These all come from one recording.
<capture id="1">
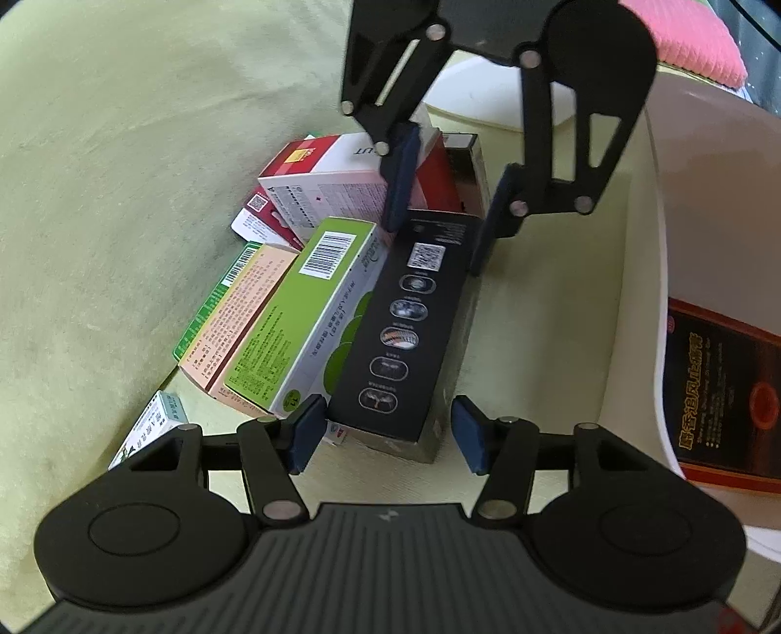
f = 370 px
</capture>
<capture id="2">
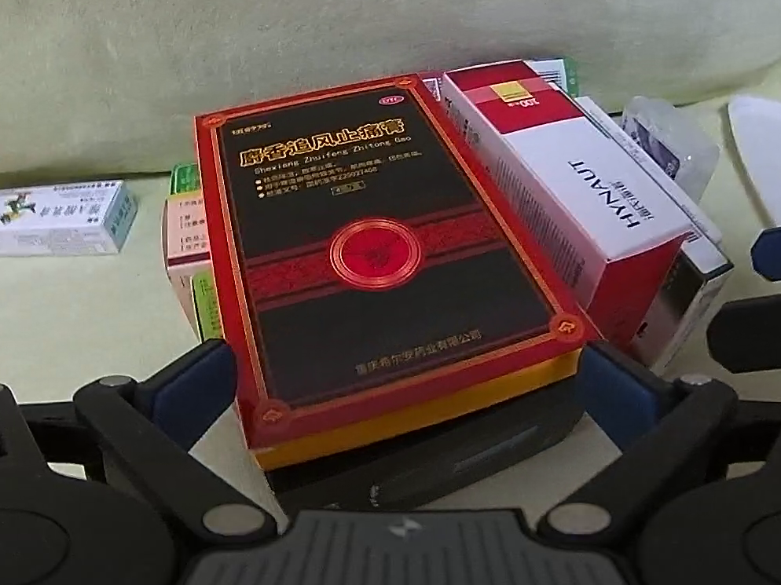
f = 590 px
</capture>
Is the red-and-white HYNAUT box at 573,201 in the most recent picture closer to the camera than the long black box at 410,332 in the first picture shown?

no

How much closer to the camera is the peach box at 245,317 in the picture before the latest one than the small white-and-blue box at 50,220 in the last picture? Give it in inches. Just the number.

3.9

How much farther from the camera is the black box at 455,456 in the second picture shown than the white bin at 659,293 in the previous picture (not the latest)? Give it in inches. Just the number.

3.9

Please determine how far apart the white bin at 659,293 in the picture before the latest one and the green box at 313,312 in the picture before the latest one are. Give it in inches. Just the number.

6.2

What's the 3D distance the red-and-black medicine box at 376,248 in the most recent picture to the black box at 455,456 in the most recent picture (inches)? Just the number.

3.1

